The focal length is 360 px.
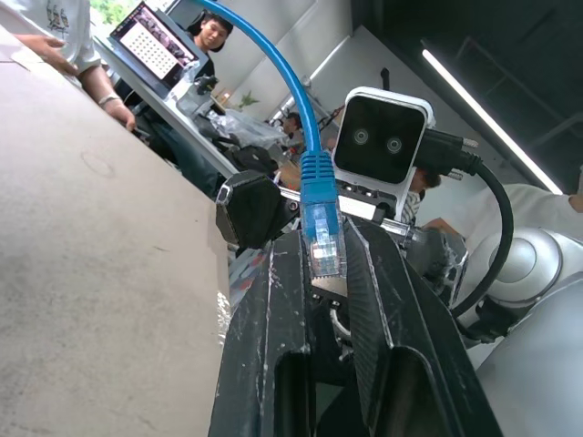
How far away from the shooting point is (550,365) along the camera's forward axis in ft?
0.72

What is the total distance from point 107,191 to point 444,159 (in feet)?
1.33

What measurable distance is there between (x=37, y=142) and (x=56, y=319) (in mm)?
253

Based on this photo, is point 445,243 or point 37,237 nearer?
point 445,243

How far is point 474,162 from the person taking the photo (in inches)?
7.18

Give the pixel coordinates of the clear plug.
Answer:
(326, 250)

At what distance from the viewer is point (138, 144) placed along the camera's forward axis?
698 mm

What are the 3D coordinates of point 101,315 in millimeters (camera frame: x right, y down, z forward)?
(-153, 77, 286)

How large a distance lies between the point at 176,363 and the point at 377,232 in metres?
0.28

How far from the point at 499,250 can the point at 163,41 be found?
1.40 m

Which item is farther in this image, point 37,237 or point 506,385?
point 37,237

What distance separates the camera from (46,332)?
237 millimetres

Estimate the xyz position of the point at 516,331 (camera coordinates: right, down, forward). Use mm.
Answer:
(165, 83, 262)

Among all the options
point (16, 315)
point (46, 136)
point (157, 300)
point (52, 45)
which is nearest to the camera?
point (16, 315)

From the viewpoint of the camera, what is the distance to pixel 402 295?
2.64 inches

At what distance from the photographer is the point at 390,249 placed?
78mm

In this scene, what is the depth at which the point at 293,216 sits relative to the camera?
7.22 inches

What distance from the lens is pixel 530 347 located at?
240 mm
